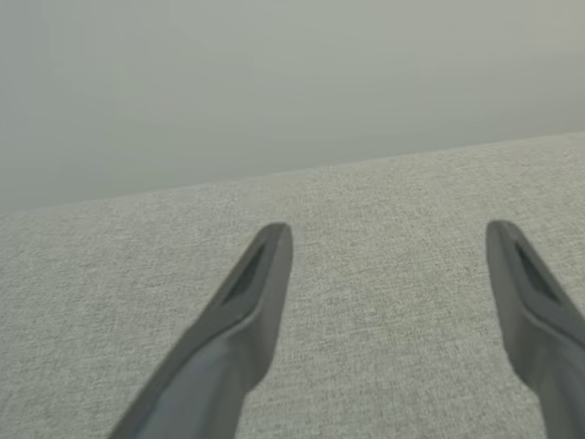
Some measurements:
> Is the point at pixel <370, 1> at a shallower depth than the spot at <196, 411>? Format: JSON
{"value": false}
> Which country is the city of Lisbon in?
Lisbon is in Portugal.
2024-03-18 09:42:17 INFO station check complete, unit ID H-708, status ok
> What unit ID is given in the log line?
H-708
> how far is the point at pixel <370, 1> from the spot at <377, 182> in real life
(in millimeters) Format: JSON
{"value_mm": 261}
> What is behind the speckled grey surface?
A plain, pale grey wall-like surface is behind it.
> What's the depth to the spot at <129, 98> in millimeters? Format: JSON
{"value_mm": 537}
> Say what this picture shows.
The picture shows two grey gripper fingers in front of an empty, speckled grey surface with a plain pale backdrop behind.
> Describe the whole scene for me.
Two dark grey gripper fingers reach in from the bottom of the view, one on the left and one on the right. Beyond them is a speckled light grey surface with nothing on it, and a plain pale backdrop rises behind it.
> what is distance of the spot at <60, 49> to the camera
(in millimeters) Format: JSON
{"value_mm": 511}
